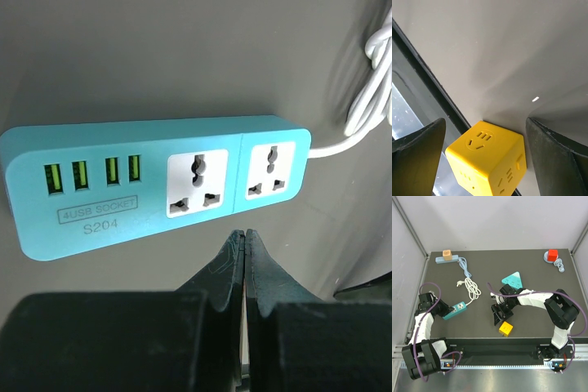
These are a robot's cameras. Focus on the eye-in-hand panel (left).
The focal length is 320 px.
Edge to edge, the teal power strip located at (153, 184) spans 0.057 metres.
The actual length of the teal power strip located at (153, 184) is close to 0.161 metres.
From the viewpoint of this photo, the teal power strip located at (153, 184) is 0.150 metres away.
